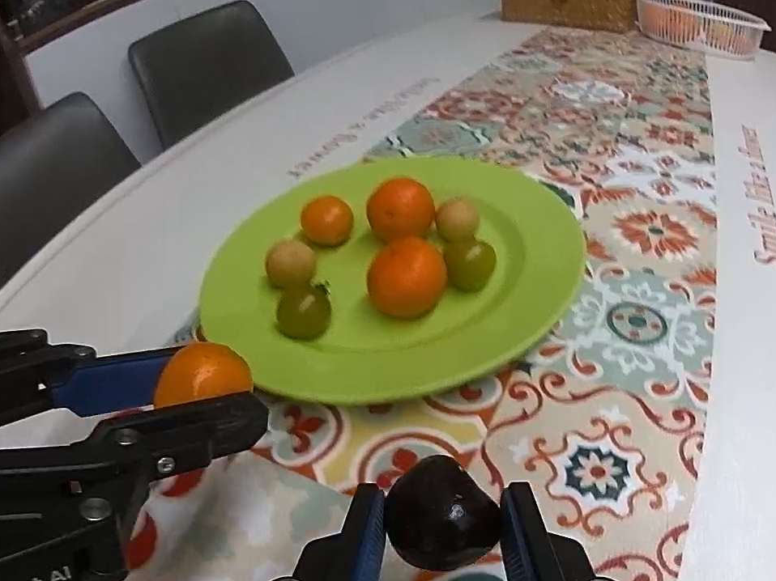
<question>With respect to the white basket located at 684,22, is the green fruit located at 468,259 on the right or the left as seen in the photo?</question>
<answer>Left</answer>
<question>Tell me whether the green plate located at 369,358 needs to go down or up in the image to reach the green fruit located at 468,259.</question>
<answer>Up</answer>
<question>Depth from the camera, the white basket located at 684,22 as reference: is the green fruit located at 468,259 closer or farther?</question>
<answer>Closer</answer>
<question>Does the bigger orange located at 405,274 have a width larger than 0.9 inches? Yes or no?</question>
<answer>Yes</answer>
